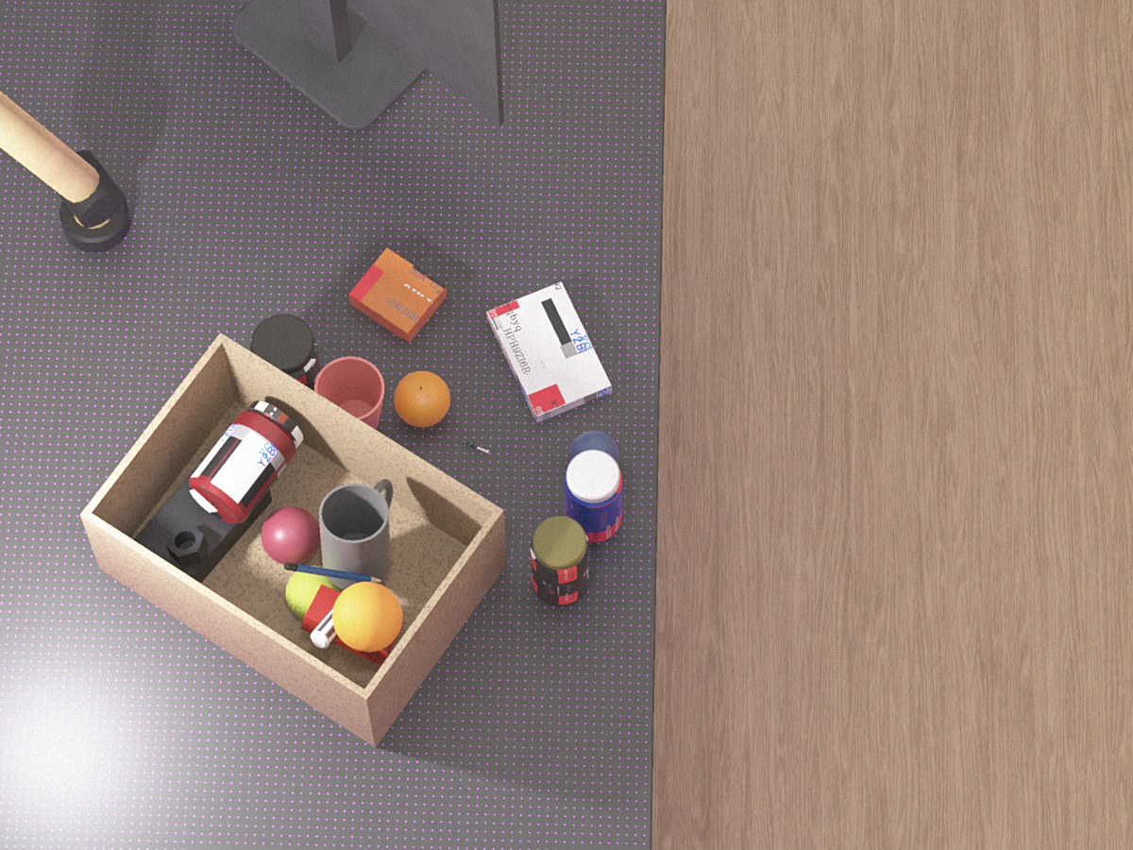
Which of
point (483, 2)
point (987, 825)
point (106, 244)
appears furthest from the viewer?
point (987, 825)

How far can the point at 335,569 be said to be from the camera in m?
4.01

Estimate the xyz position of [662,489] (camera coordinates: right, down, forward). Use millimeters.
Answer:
(128, 87, 4883)

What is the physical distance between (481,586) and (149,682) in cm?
38.6

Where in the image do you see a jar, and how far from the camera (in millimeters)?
(245, 462), 4037 millimeters

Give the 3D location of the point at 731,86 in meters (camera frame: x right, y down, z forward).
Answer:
(0.231, -0.475, 5.114)

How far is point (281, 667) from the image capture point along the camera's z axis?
13.082 feet

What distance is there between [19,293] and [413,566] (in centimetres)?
57.7

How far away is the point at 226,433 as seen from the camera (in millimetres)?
4067

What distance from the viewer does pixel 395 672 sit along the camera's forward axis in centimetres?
392.9

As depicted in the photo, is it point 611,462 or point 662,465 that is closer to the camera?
point 611,462

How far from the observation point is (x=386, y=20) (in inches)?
165.52

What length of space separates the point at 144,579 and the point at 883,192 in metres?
1.45

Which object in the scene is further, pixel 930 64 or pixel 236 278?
pixel 930 64

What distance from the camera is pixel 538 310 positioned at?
165.97 inches

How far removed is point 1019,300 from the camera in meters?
4.99

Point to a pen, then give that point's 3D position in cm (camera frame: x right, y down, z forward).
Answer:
(329,572), at (-25.8, 16.1, 397.6)

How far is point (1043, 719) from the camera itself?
15.608ft

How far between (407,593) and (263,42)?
72.2cm
